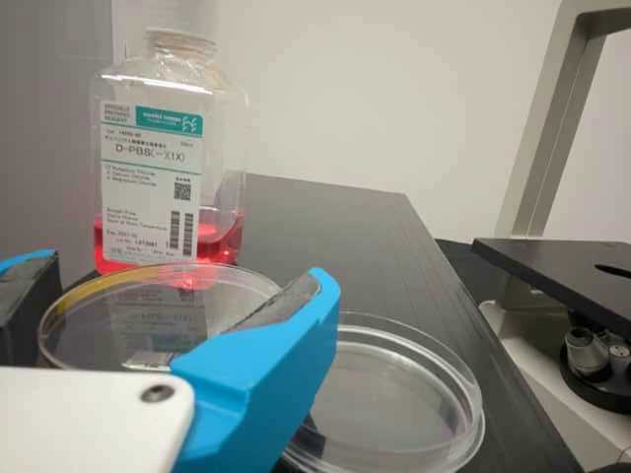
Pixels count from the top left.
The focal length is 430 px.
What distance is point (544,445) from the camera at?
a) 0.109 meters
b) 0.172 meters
b) 0.172 meters
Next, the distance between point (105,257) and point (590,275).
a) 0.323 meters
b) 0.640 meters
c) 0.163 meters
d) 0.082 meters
a) 0.323 meters
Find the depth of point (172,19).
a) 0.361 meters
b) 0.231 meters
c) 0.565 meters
b) 0.231 meters
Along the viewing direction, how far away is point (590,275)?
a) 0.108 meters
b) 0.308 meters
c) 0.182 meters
b) 0.308 meters
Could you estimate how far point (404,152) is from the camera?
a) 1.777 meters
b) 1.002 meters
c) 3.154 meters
b) 1.002 meters
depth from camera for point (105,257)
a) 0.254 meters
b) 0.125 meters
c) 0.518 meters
a) 0.254 meters
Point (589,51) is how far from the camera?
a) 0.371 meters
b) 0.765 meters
a) 0.371 meters
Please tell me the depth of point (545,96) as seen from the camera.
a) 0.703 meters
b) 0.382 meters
b) 0.382 meters
